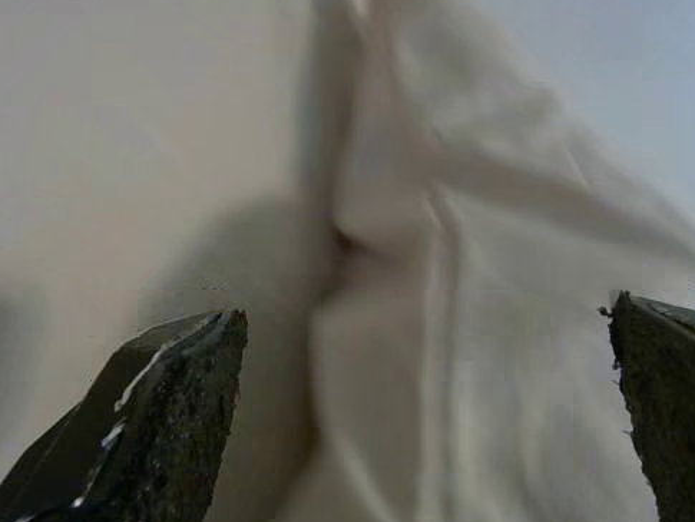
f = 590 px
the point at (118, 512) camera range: 64 mm
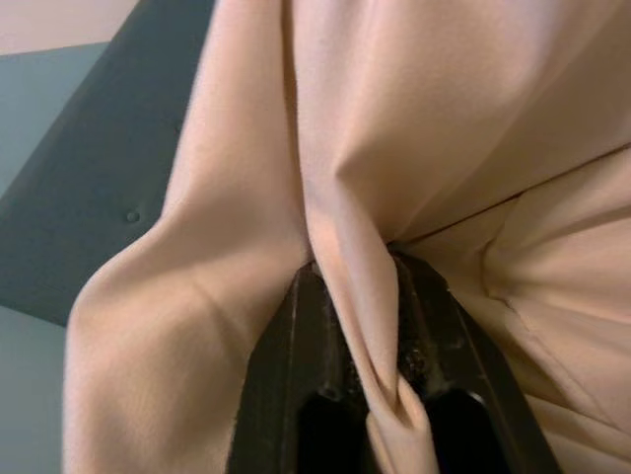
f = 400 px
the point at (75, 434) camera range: 66 mm
